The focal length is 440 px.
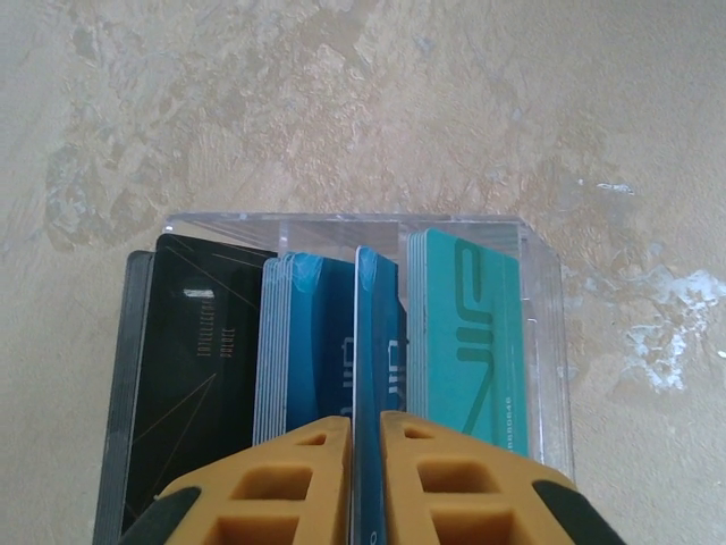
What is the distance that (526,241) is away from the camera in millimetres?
164

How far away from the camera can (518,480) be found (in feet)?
0.21

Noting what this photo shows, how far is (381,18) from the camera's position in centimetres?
19.9

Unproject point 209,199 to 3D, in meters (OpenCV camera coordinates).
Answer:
(-0.067, -0.032, 0.199)

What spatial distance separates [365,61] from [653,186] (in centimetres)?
12.7

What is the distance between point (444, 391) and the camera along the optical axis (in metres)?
0.12

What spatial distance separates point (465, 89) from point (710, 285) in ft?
0.38

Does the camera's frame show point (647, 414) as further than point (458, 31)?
No

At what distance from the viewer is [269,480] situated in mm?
72

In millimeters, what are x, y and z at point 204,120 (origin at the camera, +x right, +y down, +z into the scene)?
(-73, -70, 209)

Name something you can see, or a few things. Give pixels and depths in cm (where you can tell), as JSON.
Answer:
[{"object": "clear box", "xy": [547, 341]}, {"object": "blue card", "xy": [383, 329], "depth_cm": 10.9}]

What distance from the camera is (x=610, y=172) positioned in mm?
164

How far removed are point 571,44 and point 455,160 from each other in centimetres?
6.6

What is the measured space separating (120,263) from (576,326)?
0.19 m

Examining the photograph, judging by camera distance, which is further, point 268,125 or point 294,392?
point 268,125

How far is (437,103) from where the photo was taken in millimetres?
184

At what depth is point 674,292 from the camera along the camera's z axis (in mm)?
151

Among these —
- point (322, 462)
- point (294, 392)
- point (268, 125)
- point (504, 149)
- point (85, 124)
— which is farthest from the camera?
point (85, 124)
